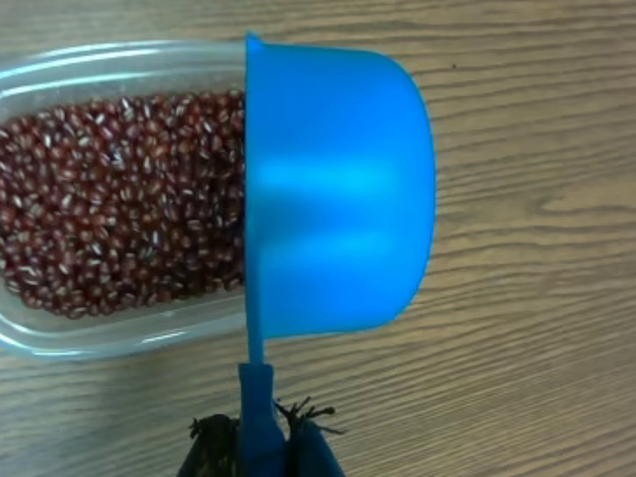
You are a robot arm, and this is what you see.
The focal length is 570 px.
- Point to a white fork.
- No white fork in view, so I can't say.
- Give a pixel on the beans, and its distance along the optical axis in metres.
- [110, 191], 0.241 meters
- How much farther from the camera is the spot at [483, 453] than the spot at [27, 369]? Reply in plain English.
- by 0.096 meters
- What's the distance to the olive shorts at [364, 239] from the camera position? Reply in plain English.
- I can't see the olive shorts here.
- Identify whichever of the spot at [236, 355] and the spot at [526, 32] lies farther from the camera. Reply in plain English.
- My answer is the spot at [526, 32].
